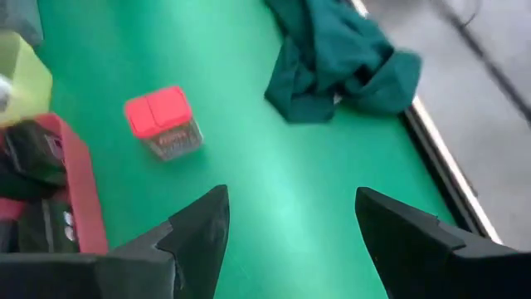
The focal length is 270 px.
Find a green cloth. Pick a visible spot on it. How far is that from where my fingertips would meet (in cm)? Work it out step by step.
Where the fingertips would meet: at (295, 197), depth ≈ 10.9 cm
Green cloth: at (340, 62), depth ≈ 35.8 cm
Ahead = object depth − fingertip depth = 35.8 − 10.9 = 24.9 cm
Right of the fingertips ≈ 8.5 cm
Down from the fingertips ≈ -13.7 cm
Distance = √(ahead² + right² + down²) = √(24.9² + 8.5² + (-13.7)²) = 29.7 cm
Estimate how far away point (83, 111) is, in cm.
38.1
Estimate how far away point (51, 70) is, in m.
0.40
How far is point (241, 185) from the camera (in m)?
0.36
